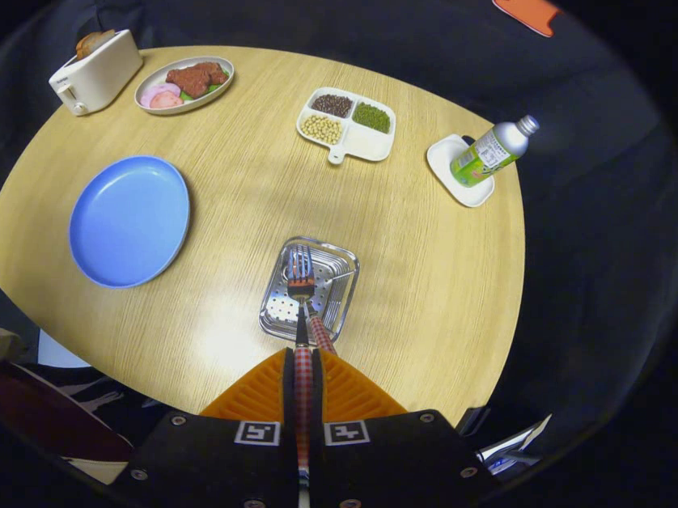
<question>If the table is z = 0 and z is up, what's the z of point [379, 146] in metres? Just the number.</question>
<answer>0.017</answer>
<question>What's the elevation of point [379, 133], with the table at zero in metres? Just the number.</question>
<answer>0.019</answer>
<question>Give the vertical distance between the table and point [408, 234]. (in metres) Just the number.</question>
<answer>0.000</answer>
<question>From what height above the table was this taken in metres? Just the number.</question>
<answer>0.315</answer>
